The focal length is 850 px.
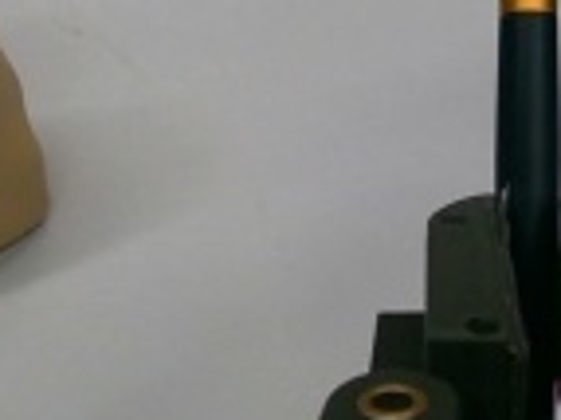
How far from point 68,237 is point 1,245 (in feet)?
0.059

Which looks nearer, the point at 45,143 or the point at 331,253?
the point at 331,253

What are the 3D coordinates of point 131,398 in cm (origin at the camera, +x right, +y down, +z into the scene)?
(-3.6, 4.7, 22.4)

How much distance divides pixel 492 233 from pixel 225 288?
166 millimetres

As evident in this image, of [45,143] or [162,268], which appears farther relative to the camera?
[45,143]

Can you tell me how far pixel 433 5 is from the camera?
0.335 meters

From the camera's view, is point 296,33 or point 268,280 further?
point 296,33

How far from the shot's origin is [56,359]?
0.771ft

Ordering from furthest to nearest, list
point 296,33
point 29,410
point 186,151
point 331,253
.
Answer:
1. point 296,33
2. point 186,151
3. point 331,253
4. point 29,410

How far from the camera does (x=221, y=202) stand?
10.61 inches

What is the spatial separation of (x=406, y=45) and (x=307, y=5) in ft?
0.152

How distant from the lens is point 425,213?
0.842 ft

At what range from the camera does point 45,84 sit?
12.57 inches

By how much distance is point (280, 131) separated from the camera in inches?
11.41

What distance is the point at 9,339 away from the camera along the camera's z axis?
241mm

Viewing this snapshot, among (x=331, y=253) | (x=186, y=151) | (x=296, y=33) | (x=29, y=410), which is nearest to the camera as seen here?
(x=29, y=410)

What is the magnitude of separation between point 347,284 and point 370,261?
1.1cm

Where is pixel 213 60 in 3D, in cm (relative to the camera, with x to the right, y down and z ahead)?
(-2.3, -5.4, 32.1)

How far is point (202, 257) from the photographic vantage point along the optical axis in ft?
0.834

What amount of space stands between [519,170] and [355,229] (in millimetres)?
166

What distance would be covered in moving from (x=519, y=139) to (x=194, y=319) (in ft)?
0.526

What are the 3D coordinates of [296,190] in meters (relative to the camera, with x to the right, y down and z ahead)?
(0.006, -0.006, 0.269)

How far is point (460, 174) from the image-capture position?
0.876 ft
